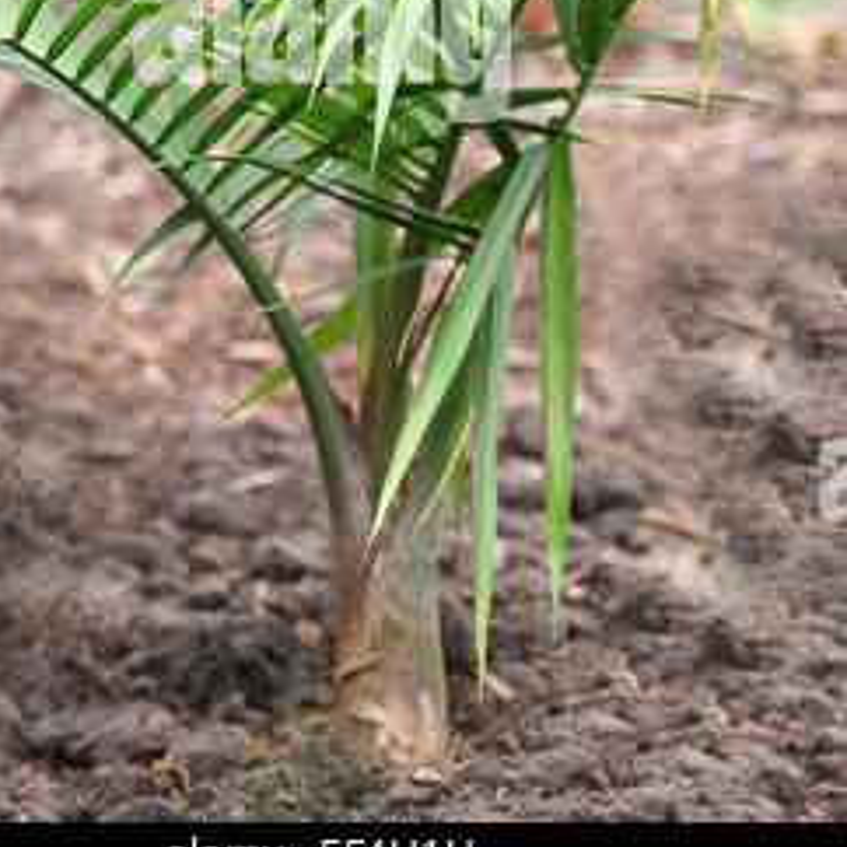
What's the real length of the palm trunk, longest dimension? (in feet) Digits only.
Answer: 0.4
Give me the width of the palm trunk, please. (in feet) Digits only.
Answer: 0.2
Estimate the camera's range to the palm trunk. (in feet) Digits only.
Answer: 5.0
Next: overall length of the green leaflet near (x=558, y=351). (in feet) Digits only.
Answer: 0.8
